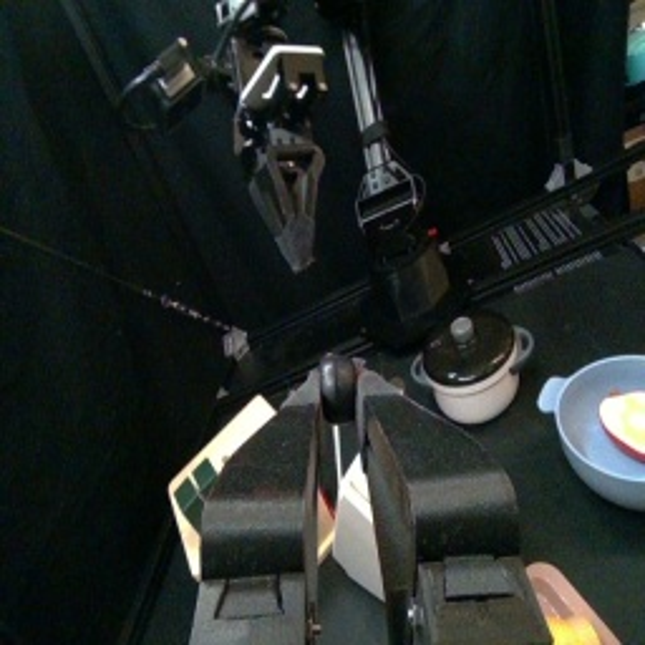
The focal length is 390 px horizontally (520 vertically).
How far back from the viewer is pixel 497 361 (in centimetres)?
44.7

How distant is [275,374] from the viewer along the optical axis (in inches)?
29.34

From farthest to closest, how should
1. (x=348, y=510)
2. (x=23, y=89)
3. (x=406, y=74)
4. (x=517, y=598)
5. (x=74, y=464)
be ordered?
(x=406, y=74), (x=23, y=89), (x=74, y=464), (x=348, y=510), (x=517, y=598)

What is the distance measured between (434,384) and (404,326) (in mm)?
180

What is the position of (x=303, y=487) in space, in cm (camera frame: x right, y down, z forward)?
(-0.2, 2.4, 7.8)

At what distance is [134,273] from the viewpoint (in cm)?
69.5

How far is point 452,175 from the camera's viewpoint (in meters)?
0.76

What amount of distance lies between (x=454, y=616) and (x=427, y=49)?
0.76 m

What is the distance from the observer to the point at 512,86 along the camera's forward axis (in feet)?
2.28

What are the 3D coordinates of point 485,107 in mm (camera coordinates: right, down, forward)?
(309, -298, 711)

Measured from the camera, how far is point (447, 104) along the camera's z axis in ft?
2.34

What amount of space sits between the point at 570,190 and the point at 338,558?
2.117 ft

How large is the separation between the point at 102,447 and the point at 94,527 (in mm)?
80

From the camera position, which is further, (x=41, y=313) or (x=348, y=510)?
(x=41, y=313)

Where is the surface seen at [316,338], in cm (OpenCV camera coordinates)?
(0.1, 2.1, 78.7)

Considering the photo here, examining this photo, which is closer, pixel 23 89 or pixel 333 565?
pixel 333 565

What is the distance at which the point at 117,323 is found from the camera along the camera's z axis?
0.62m

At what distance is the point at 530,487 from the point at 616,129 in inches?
23.35

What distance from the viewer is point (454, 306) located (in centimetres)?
63.2

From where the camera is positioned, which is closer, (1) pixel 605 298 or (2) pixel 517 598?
(2) pixel 517 598

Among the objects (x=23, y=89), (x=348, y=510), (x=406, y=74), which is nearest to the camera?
(x=348, y=510)

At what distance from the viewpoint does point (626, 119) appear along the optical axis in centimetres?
71.3

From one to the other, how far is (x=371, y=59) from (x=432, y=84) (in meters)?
0.14
